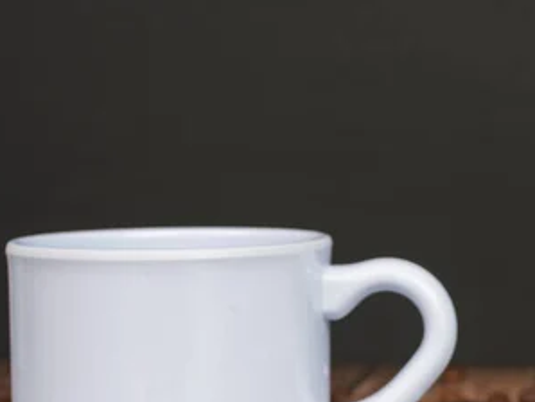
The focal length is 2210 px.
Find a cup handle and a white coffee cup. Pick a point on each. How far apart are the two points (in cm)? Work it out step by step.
Cup handle: at (415, 368), depth ≈ 44.7 cm
White coffee cup: at (200, 350), depth ≈ 42.4 cm
Gap across the image ≈ 4.1 cm
Depth gap = 44.7 − 42.4 = 2.3 cm
Straight-line distance = √(gap across the image² + depth gap²) = √(4.1² + 2.3²) = 4.7 cm
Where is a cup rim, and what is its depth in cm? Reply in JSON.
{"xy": [164, 244], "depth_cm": 46.4}
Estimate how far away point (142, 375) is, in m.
0.422
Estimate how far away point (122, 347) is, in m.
0.422
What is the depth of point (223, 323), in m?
0.425
